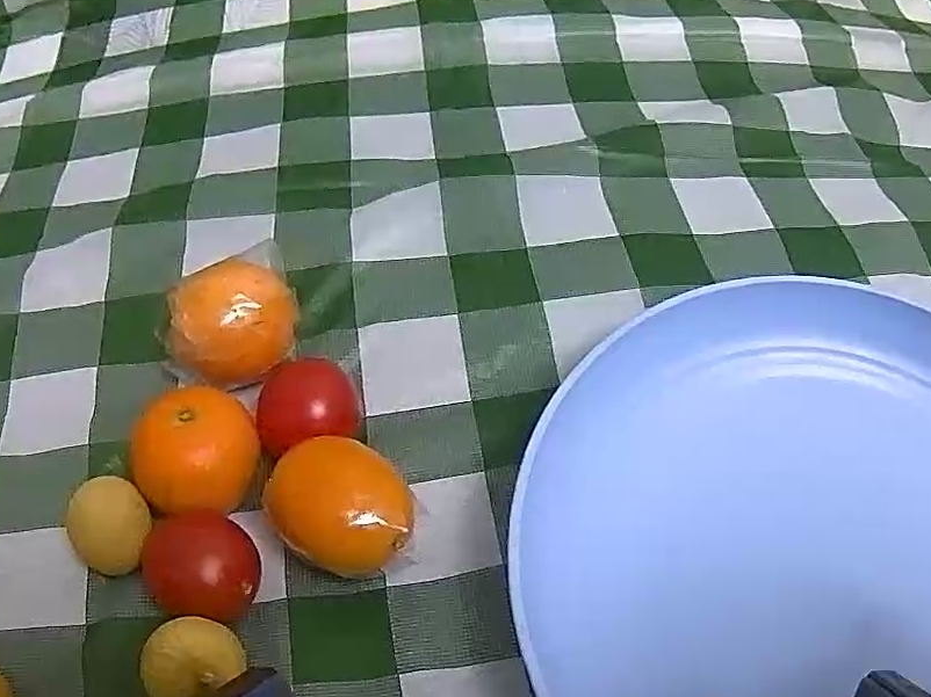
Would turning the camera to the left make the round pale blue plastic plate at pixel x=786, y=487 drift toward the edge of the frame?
yes
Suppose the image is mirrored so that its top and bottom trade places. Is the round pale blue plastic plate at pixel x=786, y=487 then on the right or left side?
right
